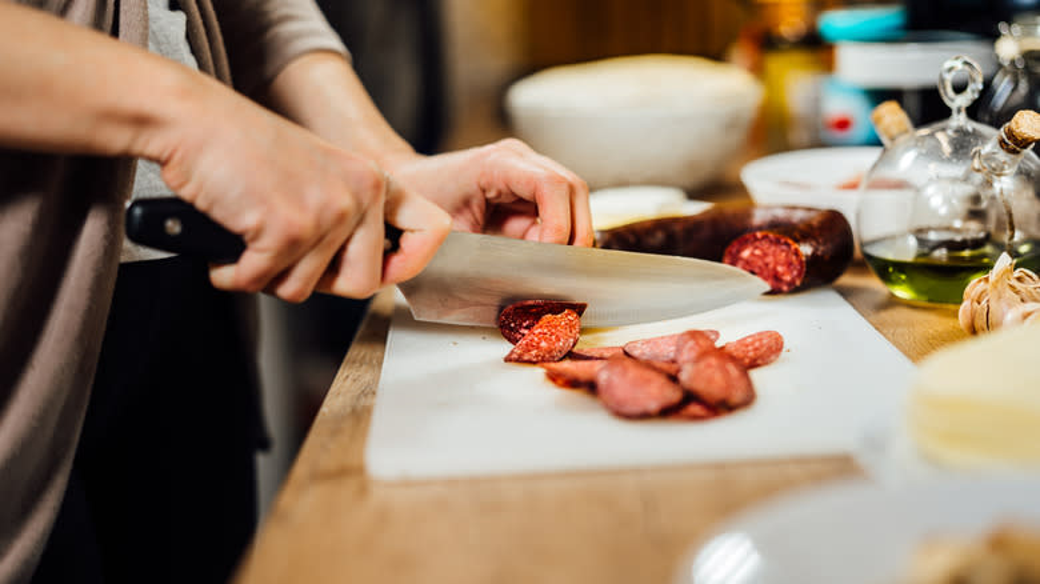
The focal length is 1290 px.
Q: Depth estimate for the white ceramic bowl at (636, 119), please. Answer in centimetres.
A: 100.0 cm.
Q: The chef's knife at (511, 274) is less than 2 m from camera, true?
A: Yes.
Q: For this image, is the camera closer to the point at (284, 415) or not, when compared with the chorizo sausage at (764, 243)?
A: No.
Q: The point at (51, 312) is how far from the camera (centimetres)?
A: 60.3 cm.
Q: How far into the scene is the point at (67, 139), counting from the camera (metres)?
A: 0.551 m.
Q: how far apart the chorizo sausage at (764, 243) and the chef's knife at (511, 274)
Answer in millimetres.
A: 157 mm.
